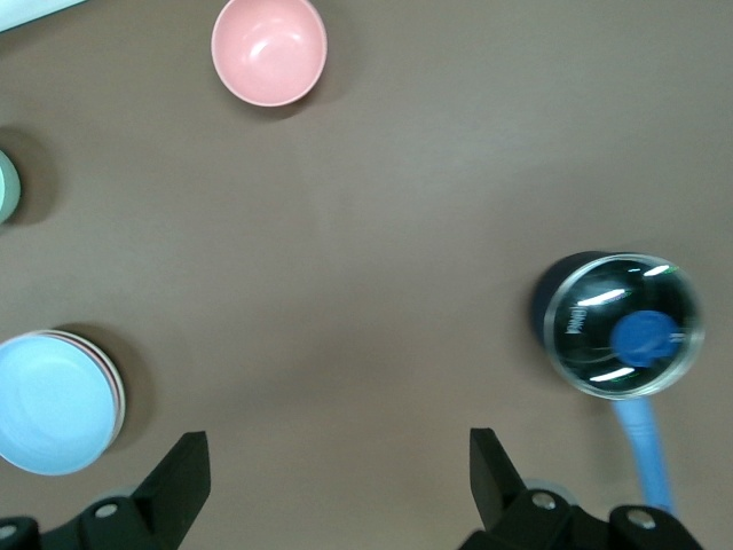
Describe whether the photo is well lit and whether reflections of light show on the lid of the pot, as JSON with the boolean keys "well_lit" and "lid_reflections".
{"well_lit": true, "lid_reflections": true}
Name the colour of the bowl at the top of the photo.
Pink
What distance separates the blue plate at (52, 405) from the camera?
roughly 61.5 cm
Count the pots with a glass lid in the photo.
One
